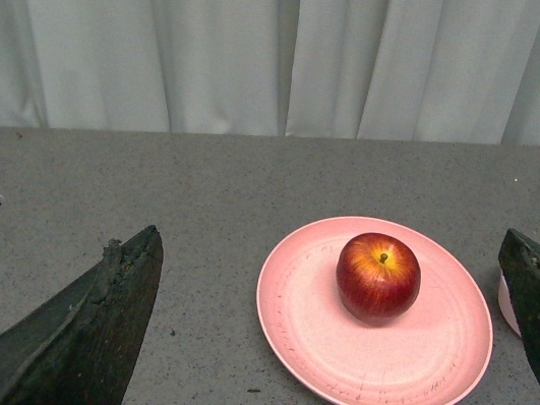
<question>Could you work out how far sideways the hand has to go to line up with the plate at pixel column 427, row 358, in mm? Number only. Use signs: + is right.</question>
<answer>115</answer>
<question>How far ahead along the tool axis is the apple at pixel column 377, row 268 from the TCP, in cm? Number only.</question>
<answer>19.0</answer>
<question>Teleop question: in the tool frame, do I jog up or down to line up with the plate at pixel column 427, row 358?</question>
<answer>down</answer>
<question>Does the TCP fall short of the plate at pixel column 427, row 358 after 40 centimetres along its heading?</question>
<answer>No.</answer>
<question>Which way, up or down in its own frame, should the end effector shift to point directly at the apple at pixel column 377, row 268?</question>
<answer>down</answer>
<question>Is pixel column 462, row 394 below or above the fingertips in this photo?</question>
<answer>Below.</answer>
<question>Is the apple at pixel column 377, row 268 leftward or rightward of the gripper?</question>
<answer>right</answer>
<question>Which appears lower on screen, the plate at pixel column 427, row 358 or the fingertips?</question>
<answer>The plate at pixel column 427, row 358.</answer>
